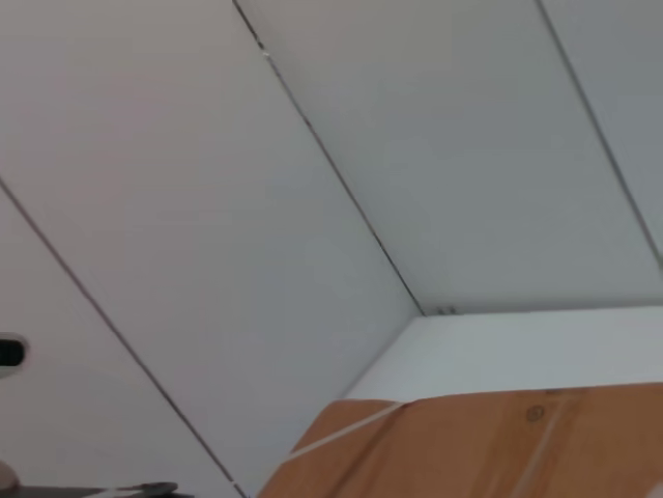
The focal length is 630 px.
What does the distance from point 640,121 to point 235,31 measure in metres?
0.59

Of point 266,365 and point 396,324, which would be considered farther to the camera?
point 396,324

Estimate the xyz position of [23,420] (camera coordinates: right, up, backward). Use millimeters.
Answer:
(-370, -199, -743)

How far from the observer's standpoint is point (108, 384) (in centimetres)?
80.8

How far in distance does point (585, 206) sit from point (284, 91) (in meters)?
0.49

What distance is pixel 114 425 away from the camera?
0.81m

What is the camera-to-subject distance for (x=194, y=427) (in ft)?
2.87

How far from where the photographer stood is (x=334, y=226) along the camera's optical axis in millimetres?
1043

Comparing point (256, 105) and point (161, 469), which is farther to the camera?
point (256, 105)

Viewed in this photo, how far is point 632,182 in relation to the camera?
0.69 m

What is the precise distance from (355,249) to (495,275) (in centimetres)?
24.6

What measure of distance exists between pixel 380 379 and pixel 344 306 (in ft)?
0.44

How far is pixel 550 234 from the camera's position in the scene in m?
0.82

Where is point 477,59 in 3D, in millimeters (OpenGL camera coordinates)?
(161, 222, -735)

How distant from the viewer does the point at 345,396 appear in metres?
1.01

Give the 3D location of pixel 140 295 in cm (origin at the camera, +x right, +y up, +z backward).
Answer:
(-26.5, -6.0, -84.2)

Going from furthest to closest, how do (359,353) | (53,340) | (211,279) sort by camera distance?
(359,353) → (211,279) → (53,340)

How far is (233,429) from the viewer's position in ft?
2.98

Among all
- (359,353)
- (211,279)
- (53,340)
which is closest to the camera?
(53,340)

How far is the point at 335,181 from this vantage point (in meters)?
1.05

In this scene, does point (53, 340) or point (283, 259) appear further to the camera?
point (283, 259)

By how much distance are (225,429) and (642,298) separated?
583 millimetres

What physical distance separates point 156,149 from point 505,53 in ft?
1.55
